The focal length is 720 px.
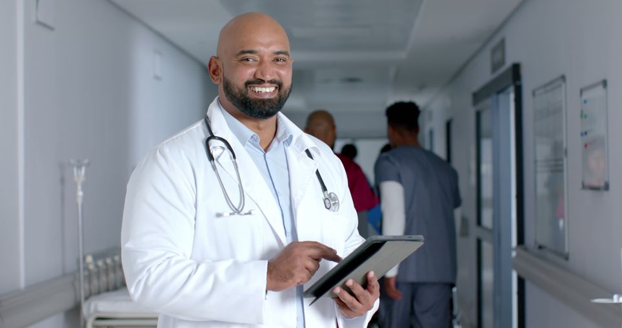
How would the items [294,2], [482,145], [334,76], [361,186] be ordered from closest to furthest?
[361,186] < [294,2] < [482,145] < [334,76]

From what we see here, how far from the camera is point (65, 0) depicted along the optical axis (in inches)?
146

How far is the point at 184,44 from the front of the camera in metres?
5.98

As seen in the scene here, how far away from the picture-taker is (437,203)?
12.8ft

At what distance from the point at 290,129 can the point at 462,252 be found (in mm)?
6279

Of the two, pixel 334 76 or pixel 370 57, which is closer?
pixel 370 57

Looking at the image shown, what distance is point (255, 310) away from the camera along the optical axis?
1493mm

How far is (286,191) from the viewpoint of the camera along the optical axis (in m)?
1.70

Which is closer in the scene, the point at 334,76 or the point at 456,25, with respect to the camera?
the point at 456,25

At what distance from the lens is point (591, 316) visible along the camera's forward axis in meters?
2.93

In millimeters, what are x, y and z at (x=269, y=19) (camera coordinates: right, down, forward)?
(-98, -341, 1688)

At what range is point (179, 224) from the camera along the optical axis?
4.97ft

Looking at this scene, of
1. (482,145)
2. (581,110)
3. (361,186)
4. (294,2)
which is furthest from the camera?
(482,145)

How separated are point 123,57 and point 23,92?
155cm

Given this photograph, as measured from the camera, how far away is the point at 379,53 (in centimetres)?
702

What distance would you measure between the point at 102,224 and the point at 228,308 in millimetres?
3082

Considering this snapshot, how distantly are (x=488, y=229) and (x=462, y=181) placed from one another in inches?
70.4

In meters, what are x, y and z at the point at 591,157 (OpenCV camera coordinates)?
(1.20, -0.03, 3.08)

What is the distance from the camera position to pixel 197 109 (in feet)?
22.7

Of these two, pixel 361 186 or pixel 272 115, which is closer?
pixel 272 115

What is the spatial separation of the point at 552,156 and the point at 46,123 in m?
2.55

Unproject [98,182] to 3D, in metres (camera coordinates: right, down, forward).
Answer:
(-1.26, 0.11, 4.27)

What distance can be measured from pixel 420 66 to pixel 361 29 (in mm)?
1736
